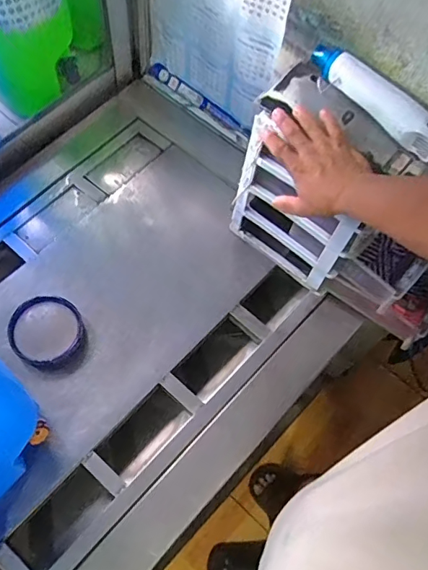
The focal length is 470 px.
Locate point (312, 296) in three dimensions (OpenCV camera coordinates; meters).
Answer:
(0.169, 0.025, 0.842)

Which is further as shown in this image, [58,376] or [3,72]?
[3,72]

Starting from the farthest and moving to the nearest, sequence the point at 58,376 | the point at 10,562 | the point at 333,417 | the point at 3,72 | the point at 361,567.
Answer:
the point at 333,417, the point at 3,72, the point at 58,376, the point at 10,562, the point at 361,567

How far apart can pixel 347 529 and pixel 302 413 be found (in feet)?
3.039

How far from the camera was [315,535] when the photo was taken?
0.368 metres

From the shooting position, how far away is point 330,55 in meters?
0.694

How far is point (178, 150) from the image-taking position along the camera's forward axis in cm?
96.8

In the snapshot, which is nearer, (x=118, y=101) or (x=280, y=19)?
(x=280, y=19)

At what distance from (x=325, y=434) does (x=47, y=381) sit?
0.771m

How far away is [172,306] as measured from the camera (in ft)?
2.730

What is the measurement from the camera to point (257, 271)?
86.2 centimetres

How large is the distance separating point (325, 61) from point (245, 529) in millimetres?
1032

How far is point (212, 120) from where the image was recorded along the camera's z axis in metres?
1.005

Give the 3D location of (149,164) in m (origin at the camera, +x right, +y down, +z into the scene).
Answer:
(-0.129, -0.231, 0.951)

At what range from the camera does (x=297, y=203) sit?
643 mm

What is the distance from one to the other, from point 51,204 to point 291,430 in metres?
0.809

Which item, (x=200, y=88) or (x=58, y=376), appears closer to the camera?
(x=58, y=376)

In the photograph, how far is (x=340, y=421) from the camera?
1.218m

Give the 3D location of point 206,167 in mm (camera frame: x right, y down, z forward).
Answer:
(-17, -225, 957)

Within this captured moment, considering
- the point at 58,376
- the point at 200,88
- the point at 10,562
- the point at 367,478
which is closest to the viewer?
the point at 367,478

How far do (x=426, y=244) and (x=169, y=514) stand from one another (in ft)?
1.693

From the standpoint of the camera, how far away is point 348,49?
69.3 cm

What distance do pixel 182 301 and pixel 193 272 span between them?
0.064 metres
